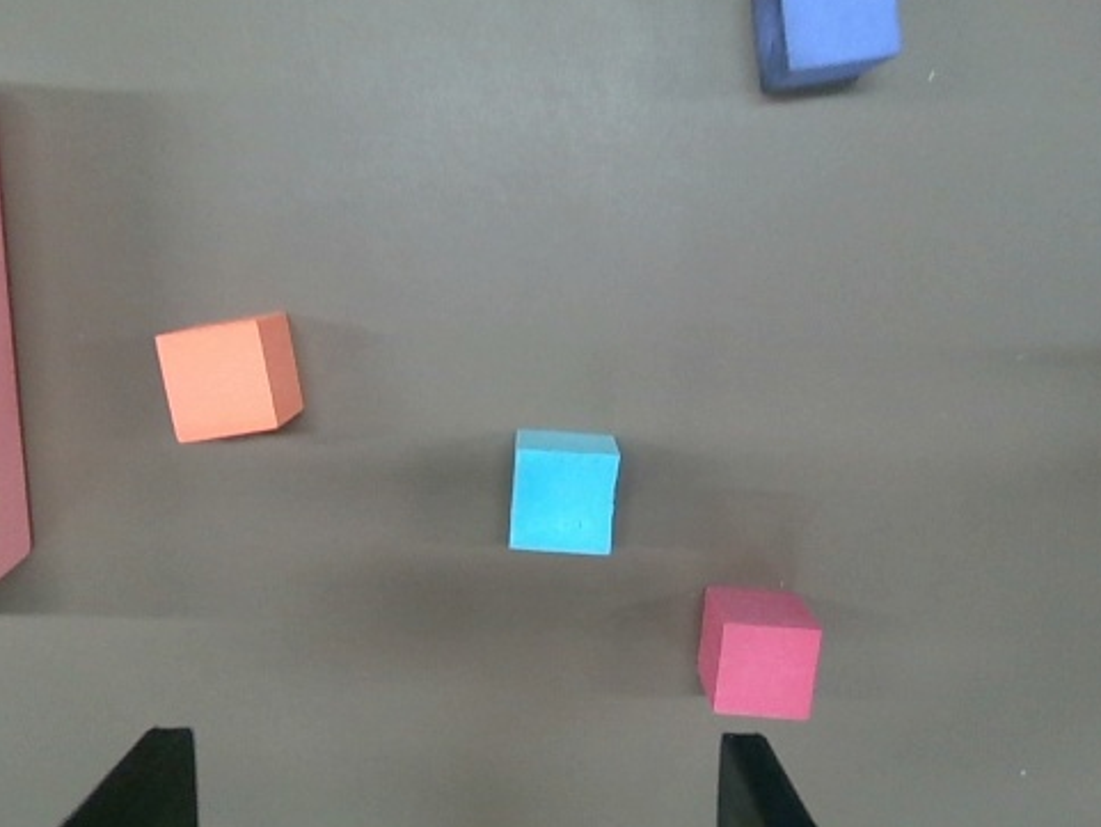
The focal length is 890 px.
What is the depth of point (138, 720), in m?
0.611
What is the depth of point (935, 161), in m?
0.525
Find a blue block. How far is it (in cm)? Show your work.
Position in the image: (564, 498)
Endpoints: (514, 488), (615, 496)
Size in pixels = sqrt((615 - 514)**2 + (496 - 488)**2) = 101 px
Physical size ~ 5.7 cm
Depth = focal length * physical size / size in pixels = 890 * 5.7 / 101 = 50.2 cm
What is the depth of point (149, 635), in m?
0.599
